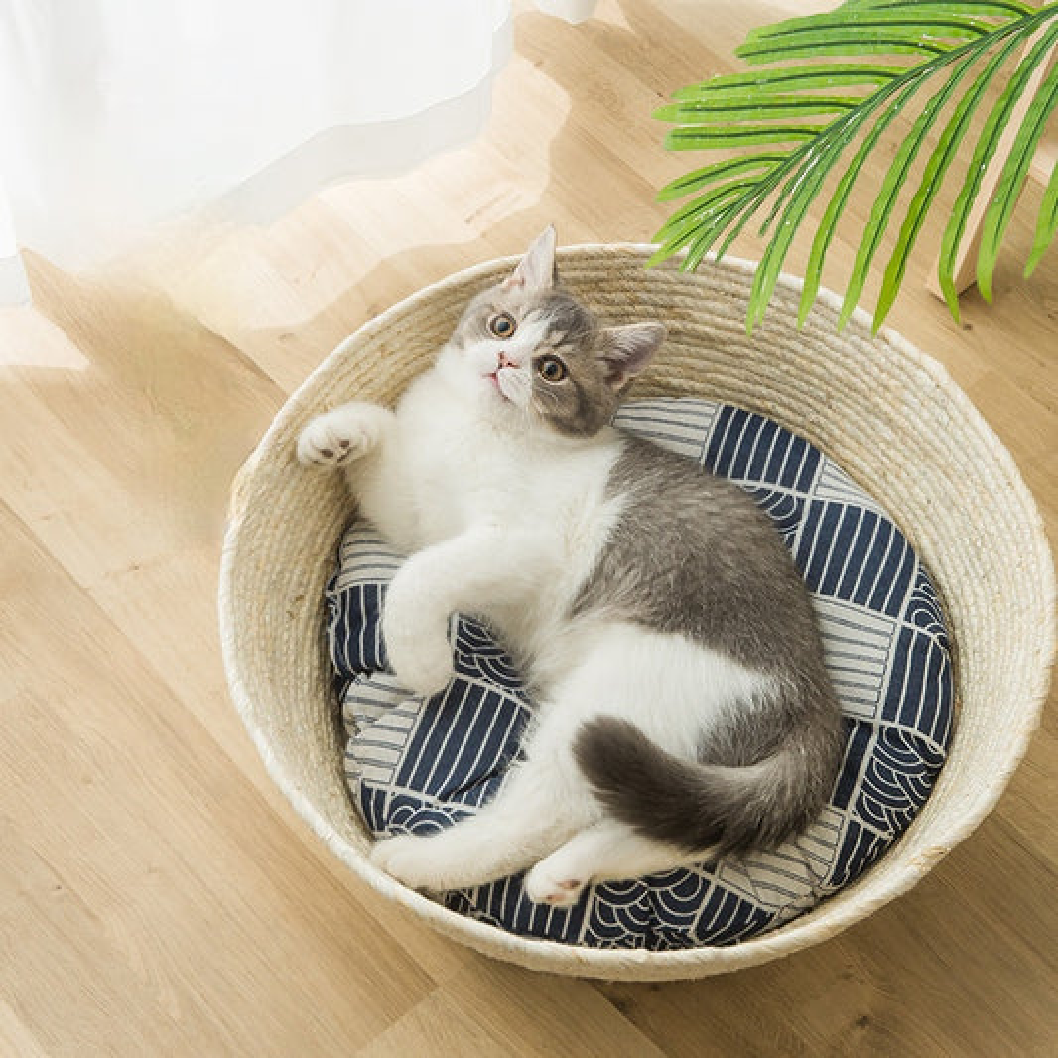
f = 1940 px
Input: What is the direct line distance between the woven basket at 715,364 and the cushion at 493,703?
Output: 9.6 inches
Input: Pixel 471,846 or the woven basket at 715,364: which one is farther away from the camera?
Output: the woven basket at 715,364
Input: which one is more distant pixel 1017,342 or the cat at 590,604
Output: pixel 1017,342
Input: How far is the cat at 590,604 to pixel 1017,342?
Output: 15.5 inches
